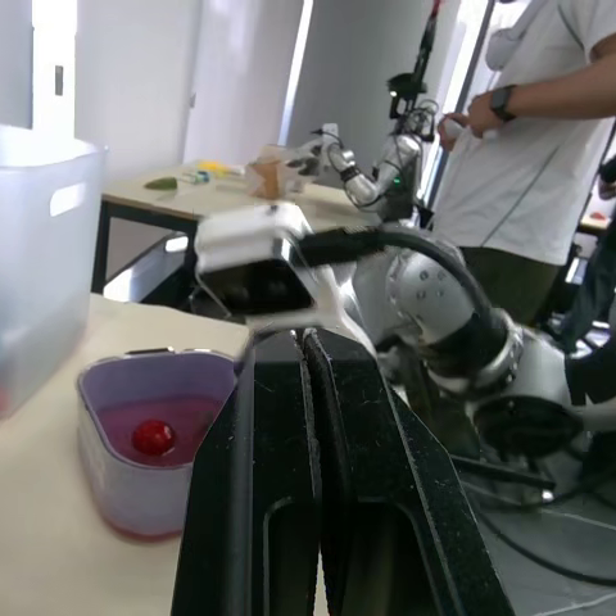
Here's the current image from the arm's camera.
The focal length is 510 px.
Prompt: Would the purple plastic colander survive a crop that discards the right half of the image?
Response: yes

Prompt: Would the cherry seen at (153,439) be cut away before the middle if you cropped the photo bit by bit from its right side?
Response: no

